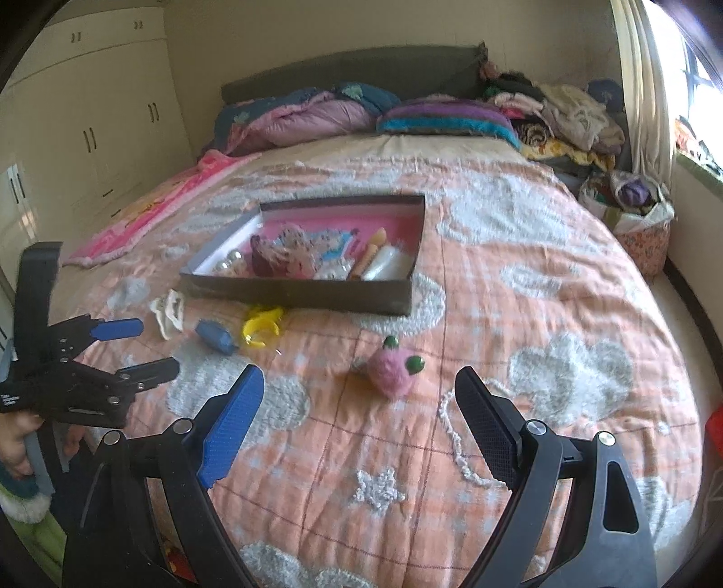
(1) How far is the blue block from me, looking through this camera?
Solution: Roughly 23.9 centimeters
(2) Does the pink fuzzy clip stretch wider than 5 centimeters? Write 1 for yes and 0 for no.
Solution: 0
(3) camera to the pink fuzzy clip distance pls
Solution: Roughly 18.8 centimeters
